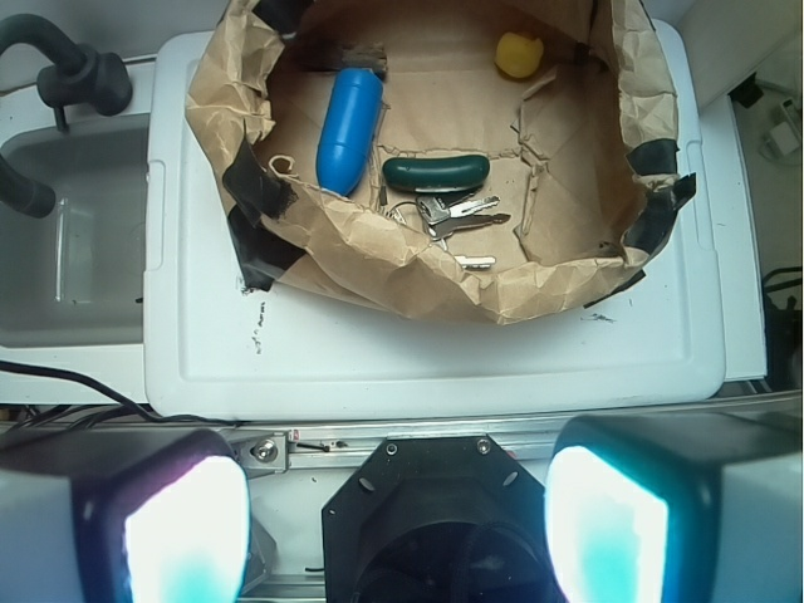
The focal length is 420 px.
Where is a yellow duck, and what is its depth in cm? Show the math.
Position in the image: (518, 55)
Opposite edges: (515, 79), (521, 34)
Size in pixels = sqrt((521 - 515)**2 + (79 - 34)**2) = 45 px
Actual size ~ 2.9 cm
Distance from the camera = focal length * actual size / size in pixels = 420 * 2.9 / 45 = 27.1 cm
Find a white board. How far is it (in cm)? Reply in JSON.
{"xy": [415, 358], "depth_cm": 28.2}
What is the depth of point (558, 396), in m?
0.276
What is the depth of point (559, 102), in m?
0.294
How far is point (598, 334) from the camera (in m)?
0.280
